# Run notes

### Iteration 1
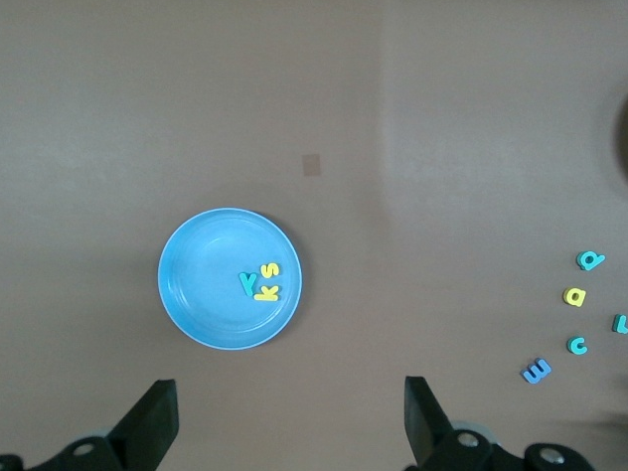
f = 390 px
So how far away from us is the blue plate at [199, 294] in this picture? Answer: The camera sees the blue plate at [199, 294] at a depth of 55.1 cm.
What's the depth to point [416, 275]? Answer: The camera sees point [416, 275] at a depth of 54.8 cm.
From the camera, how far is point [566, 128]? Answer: By my estimate, point [566, 128] is 52.9 cm from the camera.
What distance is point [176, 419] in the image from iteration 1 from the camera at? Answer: The distance from the camera to point [176, 419] in the image from iteration 1 is 15.3 cm.
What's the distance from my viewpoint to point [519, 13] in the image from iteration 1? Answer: Point [519, 13] in the image from iteration 1 lies at roughly 52.0 cm from the camera.

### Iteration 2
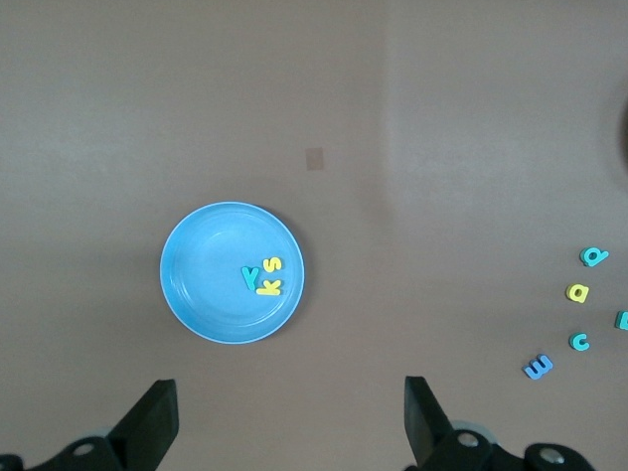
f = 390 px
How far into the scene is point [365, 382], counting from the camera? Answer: Relative to the camera, point [365, 382] sits at a depth of 56.2 cm.
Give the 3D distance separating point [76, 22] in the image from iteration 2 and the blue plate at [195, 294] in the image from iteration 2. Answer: The 3D distance between point [76, 22] in the image from iteration 2 and the blue plate at [195, 294] in the image from iteration 2 comes to 40.8 cm.
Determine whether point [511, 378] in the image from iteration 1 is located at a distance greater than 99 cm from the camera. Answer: No

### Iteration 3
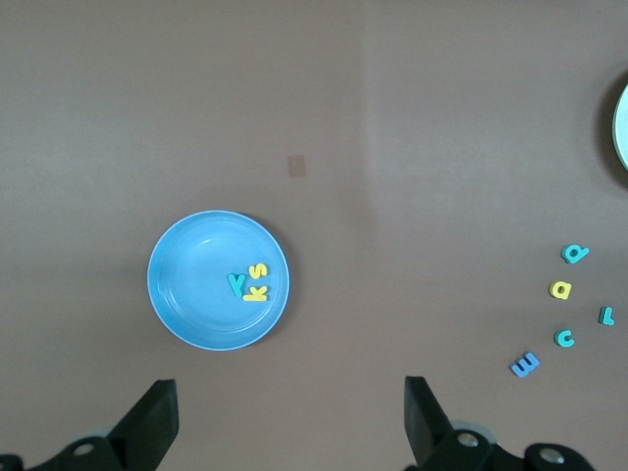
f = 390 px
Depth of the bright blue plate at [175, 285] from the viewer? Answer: From where the picture was taken, the bright blue plate at [175, 285] is about 55.4 cm away.
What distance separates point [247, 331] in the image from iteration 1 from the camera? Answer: Point [247, 331] in the image from iteration 1 is at a depth of 54.7 cm.
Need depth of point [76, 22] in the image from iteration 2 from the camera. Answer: In camera coordinates, point [76, 22] in the image from iteration 2 has a depth of 52.8 cm.
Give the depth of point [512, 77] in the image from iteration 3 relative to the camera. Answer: Seen from the camera, point [512, 77] in the image from iteration 3 lies at a depth of 53.3 cm.
